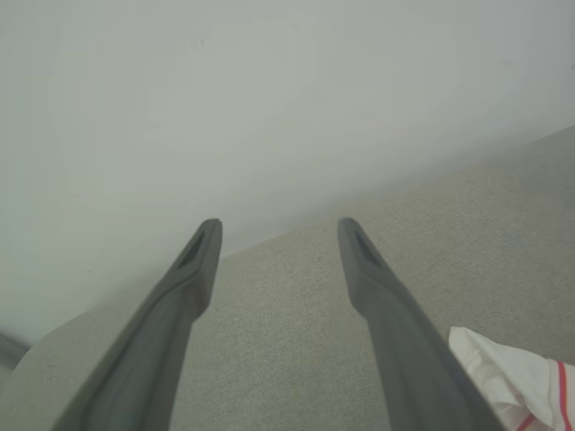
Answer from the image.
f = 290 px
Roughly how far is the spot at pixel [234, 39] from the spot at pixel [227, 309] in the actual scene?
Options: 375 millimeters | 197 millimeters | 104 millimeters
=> 375 millimeters
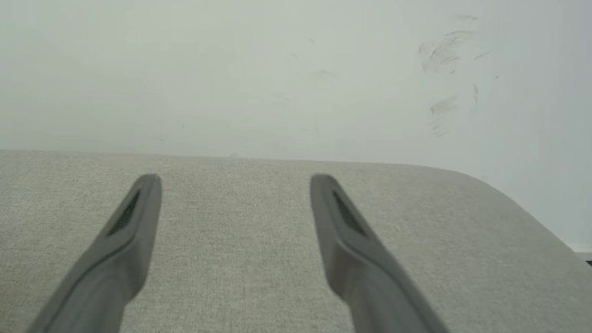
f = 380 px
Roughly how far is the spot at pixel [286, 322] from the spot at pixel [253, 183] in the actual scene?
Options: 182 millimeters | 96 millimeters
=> 182 millimeters
